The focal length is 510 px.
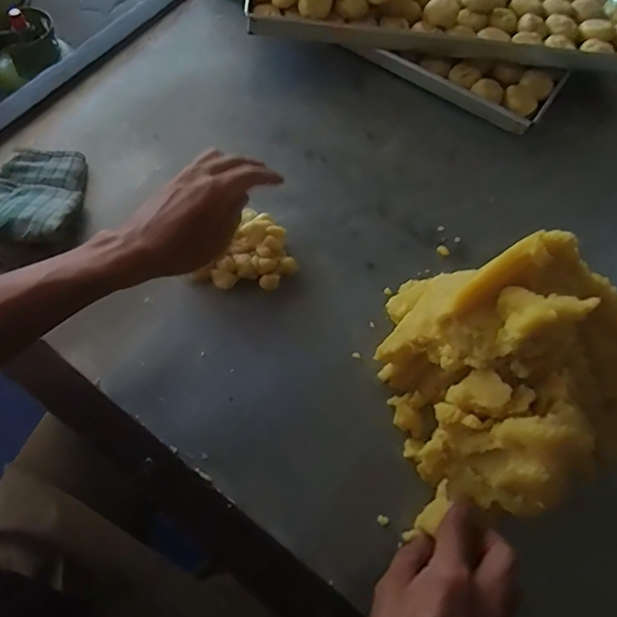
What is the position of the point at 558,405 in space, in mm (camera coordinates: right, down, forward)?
(187, 69, 439)

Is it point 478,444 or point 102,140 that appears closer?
point 478,444

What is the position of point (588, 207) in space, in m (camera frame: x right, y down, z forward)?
(0.302, -0.115, 0.602)

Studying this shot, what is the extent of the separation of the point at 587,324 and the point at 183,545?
453 mm

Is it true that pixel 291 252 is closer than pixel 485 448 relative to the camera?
No

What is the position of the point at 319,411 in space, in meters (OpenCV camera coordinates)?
(0.006, 0.088, 0.478)

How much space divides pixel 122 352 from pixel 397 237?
1.012 feet

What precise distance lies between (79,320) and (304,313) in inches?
8.47

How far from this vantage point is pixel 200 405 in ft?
1.513

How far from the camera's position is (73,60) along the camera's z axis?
584 mm

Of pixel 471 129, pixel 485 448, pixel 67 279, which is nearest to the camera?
pixel 67 279

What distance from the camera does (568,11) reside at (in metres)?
0.672

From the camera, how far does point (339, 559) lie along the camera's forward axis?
0.440 metres

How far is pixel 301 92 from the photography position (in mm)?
616

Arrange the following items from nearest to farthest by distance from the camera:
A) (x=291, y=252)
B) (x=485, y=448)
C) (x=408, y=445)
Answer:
(x=485, y=448), (x=408, y=445), (x=291, y=252)

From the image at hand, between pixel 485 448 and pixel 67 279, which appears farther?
pixel 485 448

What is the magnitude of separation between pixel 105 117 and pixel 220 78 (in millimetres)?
152

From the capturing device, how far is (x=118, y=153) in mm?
552

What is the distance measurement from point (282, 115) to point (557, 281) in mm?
349

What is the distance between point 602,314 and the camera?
447 mm

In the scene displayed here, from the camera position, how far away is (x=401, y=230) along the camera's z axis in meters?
0.573

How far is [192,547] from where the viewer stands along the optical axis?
0.590 m

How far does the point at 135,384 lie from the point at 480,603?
0.964ft
